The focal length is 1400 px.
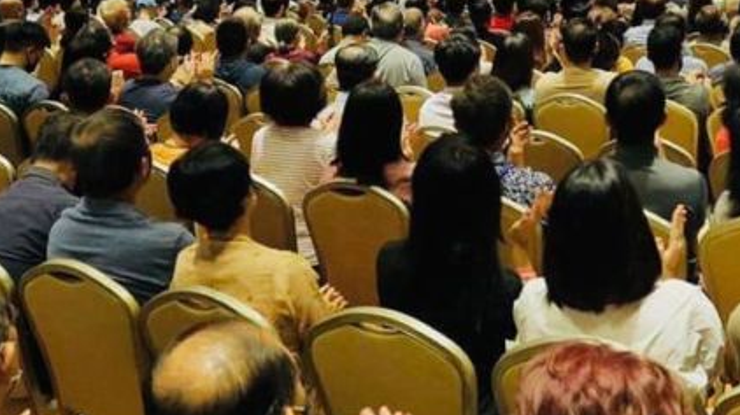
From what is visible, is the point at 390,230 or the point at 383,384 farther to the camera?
the point at 390,230

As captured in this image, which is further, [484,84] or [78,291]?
[484,84]

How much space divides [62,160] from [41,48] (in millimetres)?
3697

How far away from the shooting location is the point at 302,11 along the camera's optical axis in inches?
548

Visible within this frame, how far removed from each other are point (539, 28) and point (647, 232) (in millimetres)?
6633

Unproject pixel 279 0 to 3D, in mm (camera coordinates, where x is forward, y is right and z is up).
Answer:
(13221, -855, 1948)

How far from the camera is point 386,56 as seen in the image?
29.6 ft

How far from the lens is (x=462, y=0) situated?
1310cm

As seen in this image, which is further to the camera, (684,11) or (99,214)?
(684,11)

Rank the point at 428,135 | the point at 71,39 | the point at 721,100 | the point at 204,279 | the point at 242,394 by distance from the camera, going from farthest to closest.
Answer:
1. the point at 71,39
2. the point at 721,100
3. the point at 428,135
4. the point at 204,279
5. the point at 242,394

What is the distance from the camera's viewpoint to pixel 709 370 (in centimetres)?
329

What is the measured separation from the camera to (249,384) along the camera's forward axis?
6.89ft

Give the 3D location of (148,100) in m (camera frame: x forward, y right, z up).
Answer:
(7.59, -1.21, 0.58)

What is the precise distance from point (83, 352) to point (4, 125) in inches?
152

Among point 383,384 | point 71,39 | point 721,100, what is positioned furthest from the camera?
point 71,39

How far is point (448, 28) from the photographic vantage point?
37.8 ft

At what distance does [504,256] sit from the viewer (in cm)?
467

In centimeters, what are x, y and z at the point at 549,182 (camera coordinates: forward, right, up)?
(516, 65, 9)

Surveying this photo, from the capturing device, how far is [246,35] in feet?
30.0

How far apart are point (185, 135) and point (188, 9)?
955cm

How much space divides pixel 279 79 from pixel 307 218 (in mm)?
1074

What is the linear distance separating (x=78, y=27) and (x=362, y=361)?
311 inches

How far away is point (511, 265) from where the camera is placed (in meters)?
4.67
